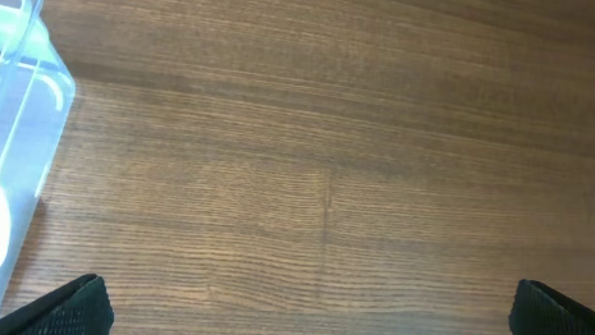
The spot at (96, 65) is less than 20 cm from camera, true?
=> No
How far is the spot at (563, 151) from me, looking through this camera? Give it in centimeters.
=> 36.0 cm
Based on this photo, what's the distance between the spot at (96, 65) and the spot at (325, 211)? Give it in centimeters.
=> 19.8 cm
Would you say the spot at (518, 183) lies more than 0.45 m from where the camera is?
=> No
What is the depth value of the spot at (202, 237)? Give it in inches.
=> 11.2 in
